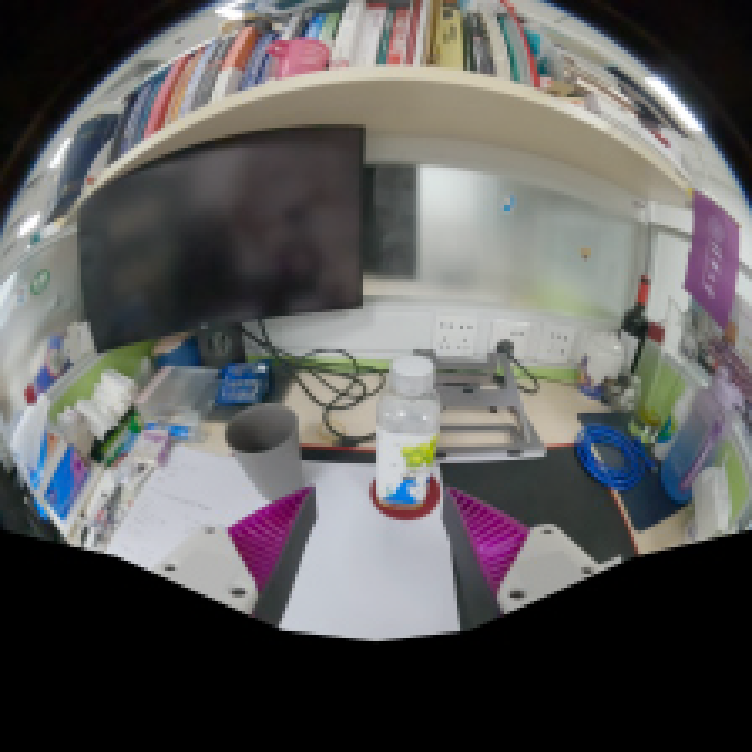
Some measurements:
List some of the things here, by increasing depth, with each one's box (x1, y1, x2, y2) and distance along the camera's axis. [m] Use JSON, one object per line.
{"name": "clear plastic bottle", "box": [376, 356, 440, 507], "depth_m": 0.248}
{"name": "red round coaster", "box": [369, 477, 440, 520], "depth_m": 0.320}
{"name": "gray cup", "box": [225, 403, 306, 500], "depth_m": 0.341}
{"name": "black computer monitor", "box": [77, 128, 366, 349], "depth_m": 0.375}
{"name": "blue snack package", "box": [215, 359, 272, 406], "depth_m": 0.484}
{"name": "gray metal laptop stand", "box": [416, 349, 547, 460], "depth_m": 0.527}
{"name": "black cable", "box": [242, 319, 386, 446], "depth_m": 0.532}

